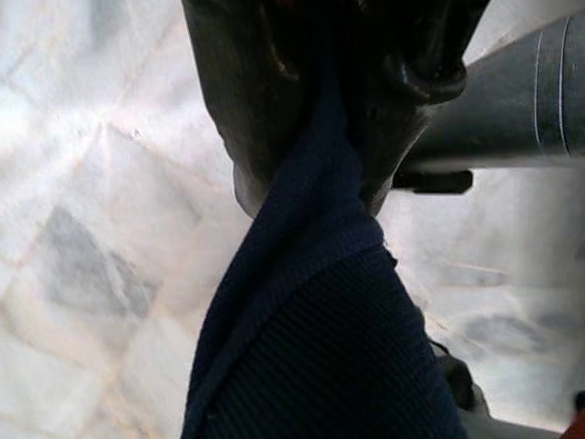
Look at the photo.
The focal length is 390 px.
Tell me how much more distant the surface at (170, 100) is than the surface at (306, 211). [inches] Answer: The extra depth of the surface at (170, 100) over the surface at (306, 211) is 26.2 inches.
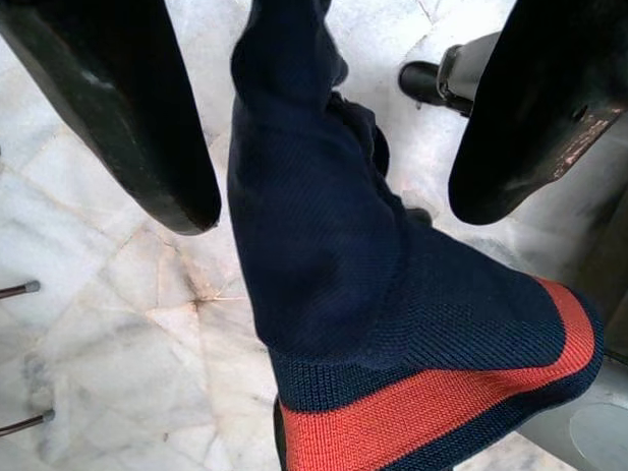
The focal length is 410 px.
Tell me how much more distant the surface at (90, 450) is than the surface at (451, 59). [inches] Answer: The extra depth of the surface at (90, 450) over the surface at (451, 59) is 23.5 inches.
